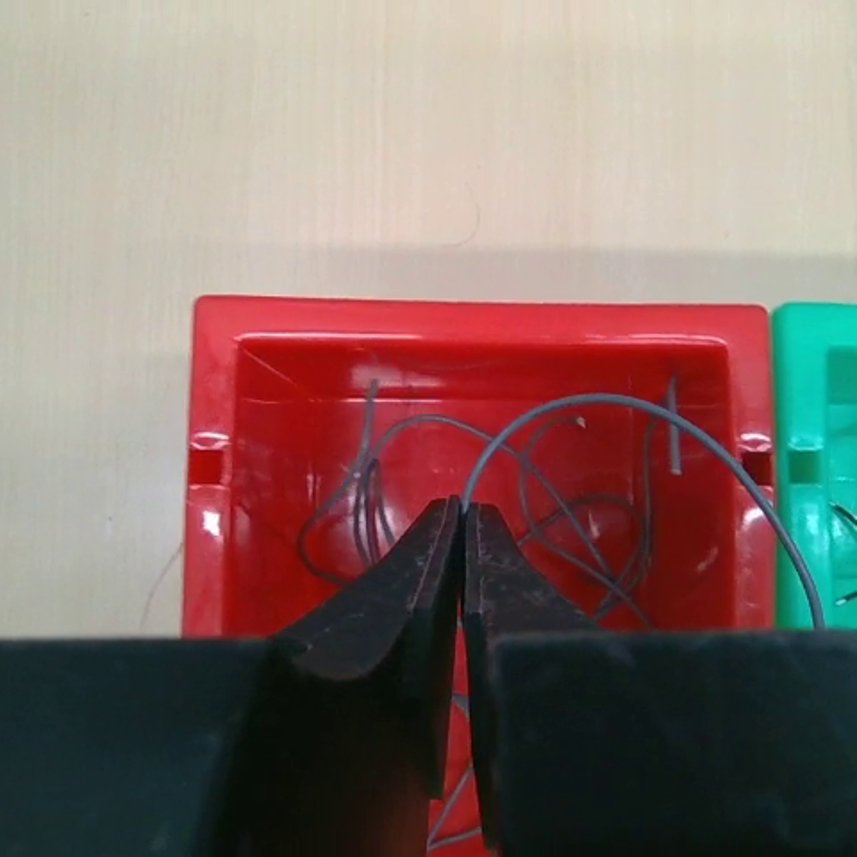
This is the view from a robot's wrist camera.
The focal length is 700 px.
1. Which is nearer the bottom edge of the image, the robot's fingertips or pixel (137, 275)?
the robot's fingertips
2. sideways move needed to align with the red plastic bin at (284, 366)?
42 mm to the left
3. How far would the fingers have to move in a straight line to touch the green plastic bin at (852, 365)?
~96 mm
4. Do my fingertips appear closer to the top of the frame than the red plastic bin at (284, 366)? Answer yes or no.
no
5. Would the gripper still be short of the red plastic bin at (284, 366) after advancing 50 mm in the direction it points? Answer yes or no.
no
